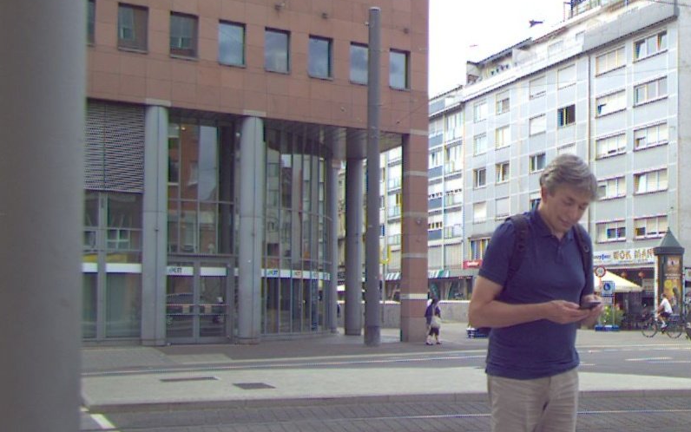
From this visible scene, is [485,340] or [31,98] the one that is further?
[485,340]

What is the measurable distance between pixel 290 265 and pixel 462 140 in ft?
157

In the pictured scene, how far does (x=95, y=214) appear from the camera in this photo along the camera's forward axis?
25931 mm

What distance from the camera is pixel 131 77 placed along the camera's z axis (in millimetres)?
26318

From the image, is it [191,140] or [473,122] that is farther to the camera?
[473,122]

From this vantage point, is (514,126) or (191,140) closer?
(191,140)

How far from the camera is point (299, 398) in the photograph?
12174 millimetres

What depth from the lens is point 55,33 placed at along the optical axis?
1928 mm

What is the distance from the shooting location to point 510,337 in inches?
134

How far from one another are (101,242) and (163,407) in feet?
50.2

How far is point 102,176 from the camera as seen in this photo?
85.7 feet

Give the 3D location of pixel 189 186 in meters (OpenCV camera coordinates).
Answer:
(-5.32, -0.94, 31.73)

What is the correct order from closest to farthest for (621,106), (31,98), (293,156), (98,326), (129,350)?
1. (31,98)
2. (129,350)
3. (98,326)
4. (293,156)
5. (621,106)

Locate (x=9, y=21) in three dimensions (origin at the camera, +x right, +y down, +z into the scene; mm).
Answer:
(-624, -351, 1798)

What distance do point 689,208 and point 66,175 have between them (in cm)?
5325

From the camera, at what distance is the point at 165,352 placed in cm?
2297

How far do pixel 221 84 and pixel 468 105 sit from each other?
49966 millimetres

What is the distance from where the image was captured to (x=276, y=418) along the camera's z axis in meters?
10.4

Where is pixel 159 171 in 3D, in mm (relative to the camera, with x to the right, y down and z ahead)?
(-5258, -1204, 26448)

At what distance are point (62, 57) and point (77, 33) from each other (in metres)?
0.06

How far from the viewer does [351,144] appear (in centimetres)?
3279

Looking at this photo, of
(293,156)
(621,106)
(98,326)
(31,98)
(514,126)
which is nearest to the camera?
(31,98)

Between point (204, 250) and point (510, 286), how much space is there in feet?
82.1
